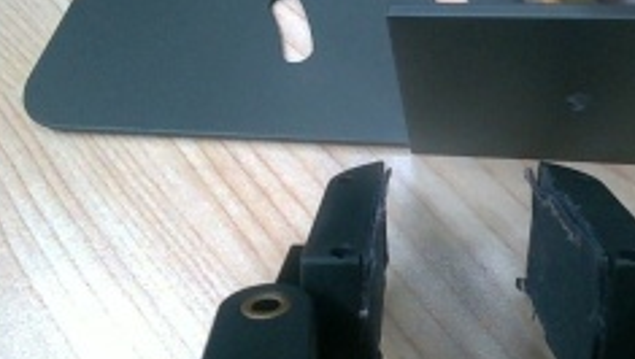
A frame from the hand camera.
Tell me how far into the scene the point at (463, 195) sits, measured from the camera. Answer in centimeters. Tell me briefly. Seen from the camera, the point at (463, 195) lies at a depth of 11.8 cm.
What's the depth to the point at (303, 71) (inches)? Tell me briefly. The distance from the camera to the point at (303, 71) is 5.7 in.
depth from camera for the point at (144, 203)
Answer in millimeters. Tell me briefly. The point at (144, 203) lies at roughly 136 mm from the camera.
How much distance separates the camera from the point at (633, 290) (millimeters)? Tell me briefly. The estimated depth of the point at (633, 290) from the camera is 62 mm.
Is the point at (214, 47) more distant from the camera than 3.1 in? Yes.
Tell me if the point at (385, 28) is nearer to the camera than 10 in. Yes.
